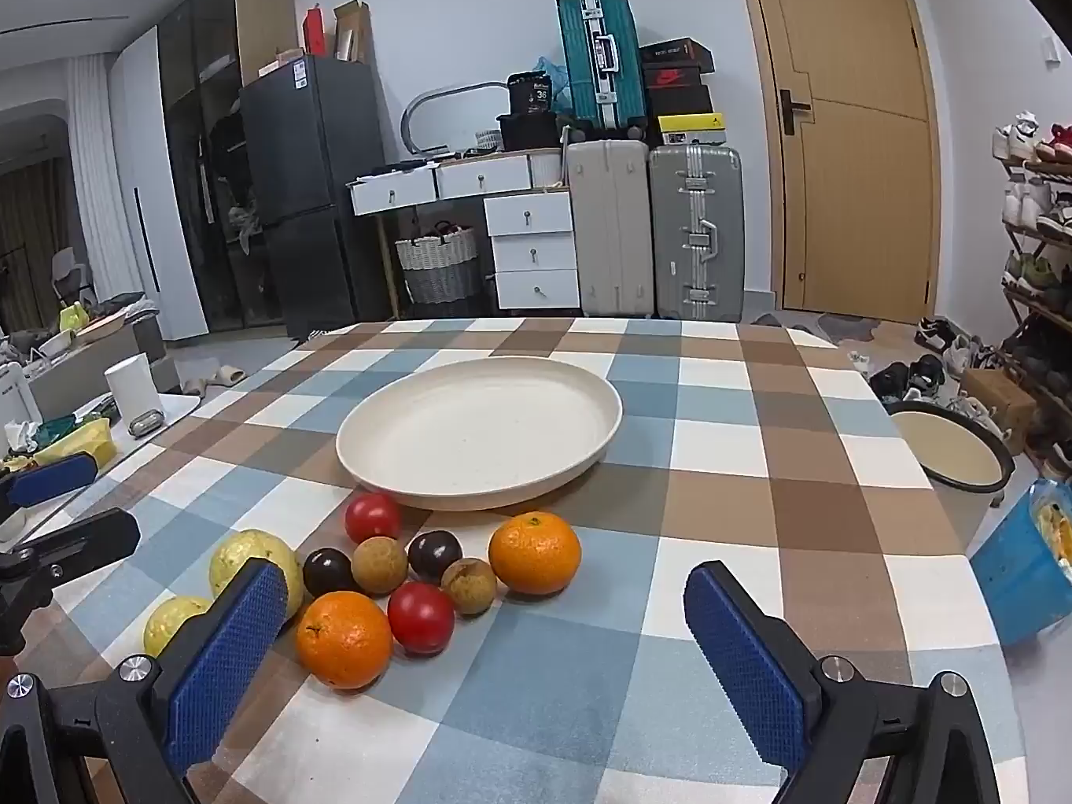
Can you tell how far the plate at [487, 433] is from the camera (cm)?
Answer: 38.5 cm
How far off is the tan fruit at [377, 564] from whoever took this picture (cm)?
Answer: 23.8 cm
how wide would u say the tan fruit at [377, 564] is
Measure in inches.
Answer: 1.2 in
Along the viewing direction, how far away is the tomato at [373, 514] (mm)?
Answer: 272 mm
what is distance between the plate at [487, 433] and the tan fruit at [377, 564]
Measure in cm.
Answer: 17.1 cm
